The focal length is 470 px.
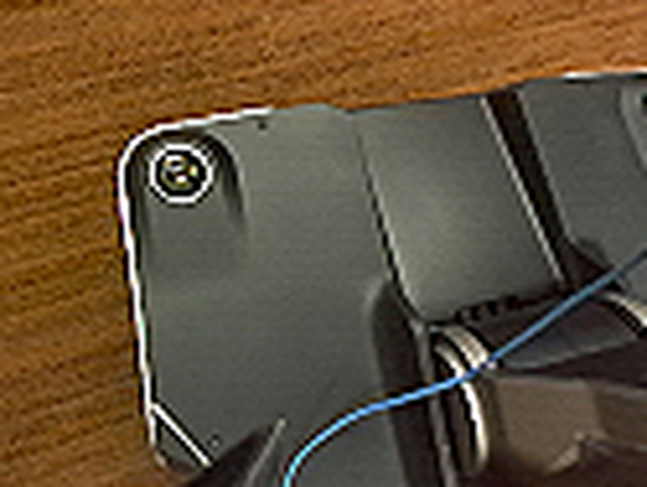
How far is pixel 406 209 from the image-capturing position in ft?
1.586

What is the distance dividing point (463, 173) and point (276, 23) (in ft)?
1.026

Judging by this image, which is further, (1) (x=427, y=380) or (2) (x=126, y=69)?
(2) (x=126, y=69)

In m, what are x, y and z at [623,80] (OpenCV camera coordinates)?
(0.347, -0.189, 0.526)

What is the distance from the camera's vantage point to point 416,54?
24.61 inches

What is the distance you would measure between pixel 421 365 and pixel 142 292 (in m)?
0.243

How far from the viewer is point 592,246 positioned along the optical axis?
18.89 inches

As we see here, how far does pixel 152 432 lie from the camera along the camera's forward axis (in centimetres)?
38.1

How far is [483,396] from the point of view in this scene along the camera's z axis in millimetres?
336

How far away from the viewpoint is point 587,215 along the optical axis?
48.7 cm

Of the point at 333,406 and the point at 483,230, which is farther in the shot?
the point at 483,230

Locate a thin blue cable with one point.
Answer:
(546, 323)

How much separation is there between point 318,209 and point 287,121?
9.4 centimetres

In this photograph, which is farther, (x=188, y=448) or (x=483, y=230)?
(x=483, y=230)

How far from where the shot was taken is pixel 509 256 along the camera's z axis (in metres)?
0.489

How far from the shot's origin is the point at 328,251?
43.7cm

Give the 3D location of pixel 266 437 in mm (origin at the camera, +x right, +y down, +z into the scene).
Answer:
(-13, 46, 112)

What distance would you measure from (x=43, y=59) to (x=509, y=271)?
0.609 m
